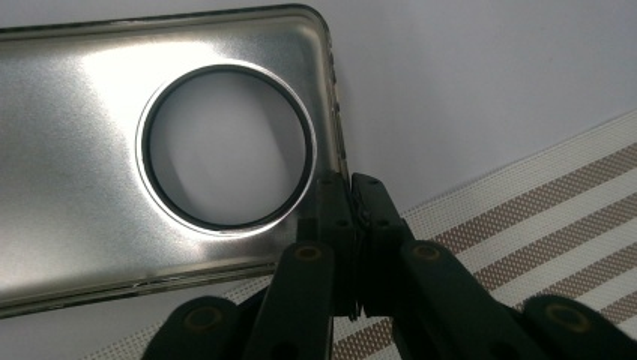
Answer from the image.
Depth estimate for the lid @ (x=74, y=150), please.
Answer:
Roughly 92 mm
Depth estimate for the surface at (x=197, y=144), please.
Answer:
Roughly 118 mm
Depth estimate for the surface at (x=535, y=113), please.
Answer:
Roughly 146 mm
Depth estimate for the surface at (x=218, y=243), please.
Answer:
Roughly 102 mm
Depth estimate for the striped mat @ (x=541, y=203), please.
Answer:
Roughly 148 mm
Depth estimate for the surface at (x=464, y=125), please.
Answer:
Roughly 140 mm
